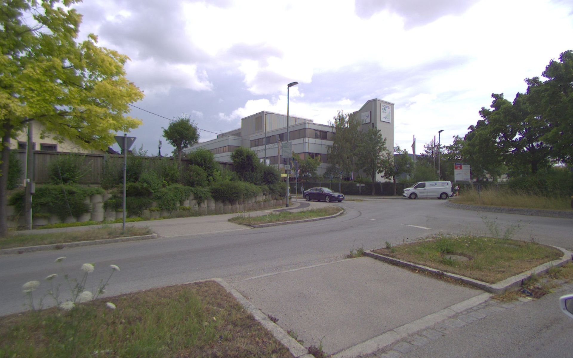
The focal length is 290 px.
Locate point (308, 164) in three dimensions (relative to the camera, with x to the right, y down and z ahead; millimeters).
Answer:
(3021, -2390, 45041)

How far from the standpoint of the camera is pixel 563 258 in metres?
5.58

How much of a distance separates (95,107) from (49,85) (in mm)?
1147

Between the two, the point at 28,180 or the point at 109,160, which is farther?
the point at 109,160

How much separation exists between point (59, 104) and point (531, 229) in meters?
14.1

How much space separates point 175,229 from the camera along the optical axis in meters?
9.42

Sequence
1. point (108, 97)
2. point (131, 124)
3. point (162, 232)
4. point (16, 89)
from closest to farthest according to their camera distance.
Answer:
point (16, 89), point (108, 97), point (162, 232), point (131, 124)

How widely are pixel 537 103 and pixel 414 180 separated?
75.7ft

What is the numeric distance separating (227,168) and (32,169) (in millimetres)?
9635

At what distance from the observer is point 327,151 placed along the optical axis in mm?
52501

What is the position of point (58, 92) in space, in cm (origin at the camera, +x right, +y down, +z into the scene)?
(-571, -211, 730)

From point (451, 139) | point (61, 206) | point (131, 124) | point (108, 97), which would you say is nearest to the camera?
point (108, 97)

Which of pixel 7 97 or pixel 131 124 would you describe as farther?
pixel 131 124

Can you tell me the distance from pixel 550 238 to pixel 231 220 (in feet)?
32.4

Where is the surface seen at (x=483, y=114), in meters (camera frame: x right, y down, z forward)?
(16.17, -5.33, 24.47)

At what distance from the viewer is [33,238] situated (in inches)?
278

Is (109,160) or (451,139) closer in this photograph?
(109,160)

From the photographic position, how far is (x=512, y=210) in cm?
1422

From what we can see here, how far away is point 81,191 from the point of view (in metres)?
13.1

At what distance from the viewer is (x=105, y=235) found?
25.2 feet

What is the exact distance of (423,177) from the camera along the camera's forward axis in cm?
3996

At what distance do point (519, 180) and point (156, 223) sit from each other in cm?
2151

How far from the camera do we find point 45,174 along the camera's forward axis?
46.5 feet
